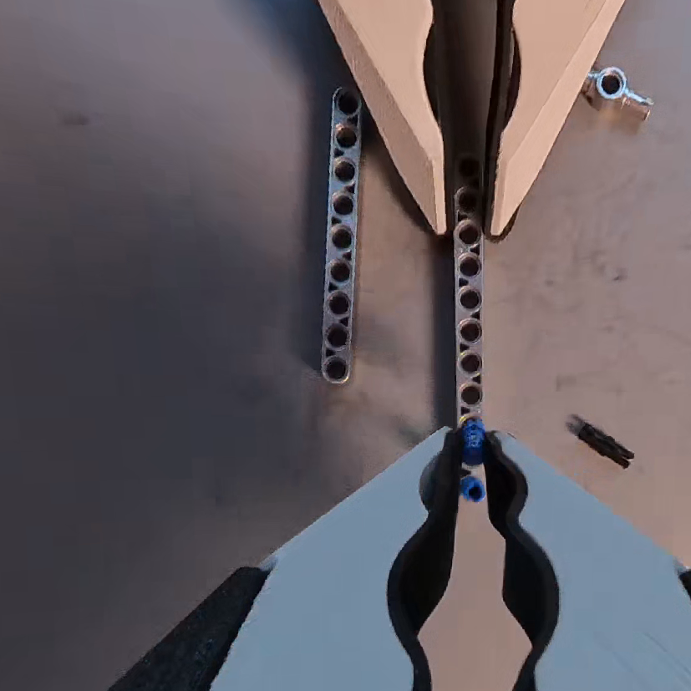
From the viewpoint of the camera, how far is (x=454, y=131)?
7.51 inches

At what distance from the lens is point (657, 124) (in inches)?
7.26

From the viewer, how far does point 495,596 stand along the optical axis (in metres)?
0.173

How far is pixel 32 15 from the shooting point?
207 mm

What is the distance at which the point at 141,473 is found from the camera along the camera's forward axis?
190mm

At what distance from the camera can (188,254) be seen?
0.642ft

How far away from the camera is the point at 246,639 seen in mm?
82

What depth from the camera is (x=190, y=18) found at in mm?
203

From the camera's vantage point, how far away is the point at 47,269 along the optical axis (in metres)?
0.199
